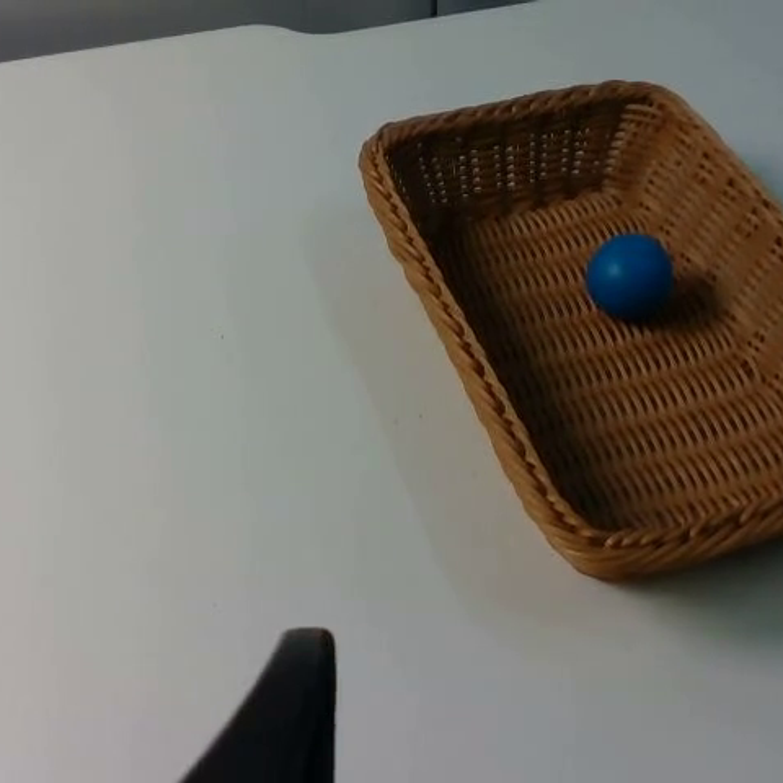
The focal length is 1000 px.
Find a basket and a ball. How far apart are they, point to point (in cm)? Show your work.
Basket: pixel (472, 340), depth ≈ 45.6 cm
Ball: pixel (628, 274), depth ≈ 51.5 cm
Gap across the image ≈ 9.4 cm
Depth gap = 51.5 − 45.6 = 5.9 cm
Straight-line distance = √(gap across the image² + depth gap²) = √(9.4² + 5.9²) = 11.1 cm
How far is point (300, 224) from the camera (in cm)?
60.8
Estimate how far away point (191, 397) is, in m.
0.52
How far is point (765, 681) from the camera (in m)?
0.42
